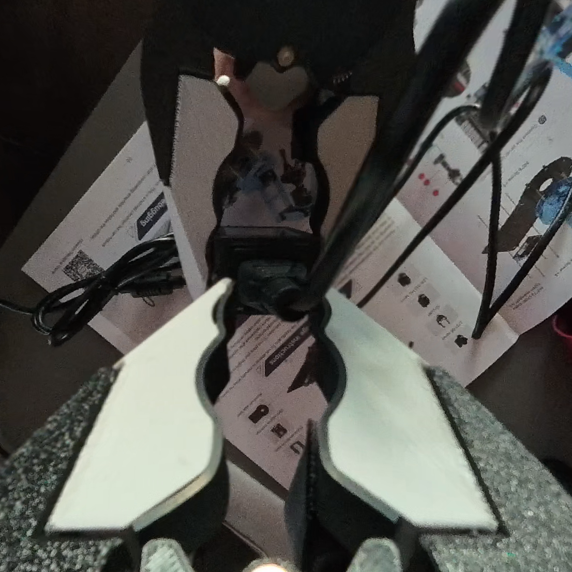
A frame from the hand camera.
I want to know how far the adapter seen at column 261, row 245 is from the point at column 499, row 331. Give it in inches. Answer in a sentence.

Taking depth into account, the adapter seen at column 261, row 245 and the point at column 499, row 331 are 8.6 in apart.

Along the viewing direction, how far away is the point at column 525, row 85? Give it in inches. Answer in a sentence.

The point at column 525, row 85 sits 10.9 in from the camera.

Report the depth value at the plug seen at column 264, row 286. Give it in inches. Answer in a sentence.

From where the picture was taken, the plug seen at column 264, row 286 is about 5.6 in away.

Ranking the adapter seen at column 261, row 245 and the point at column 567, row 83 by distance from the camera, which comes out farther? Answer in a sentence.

Of the adapter seen at column 261, row 245 and the point at column 567, row 83, the more remote from the camera is the point at column 567, row 83.

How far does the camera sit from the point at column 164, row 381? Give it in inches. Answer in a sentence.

In camera coordinates, the point at column 164, row 381 has a depth of 3.5 in.

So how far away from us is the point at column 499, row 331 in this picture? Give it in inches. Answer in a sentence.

The distance from the camera to the point at column 499, row 331 comes out to 12.0 in.

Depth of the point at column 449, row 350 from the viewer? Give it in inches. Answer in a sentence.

In this image, the depth of the point at column 449, row 350 is roughly 12.0 in.

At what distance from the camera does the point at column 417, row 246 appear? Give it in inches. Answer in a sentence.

Judging by eye, the point at column 417, row 246 is 11.5 in from the camera.

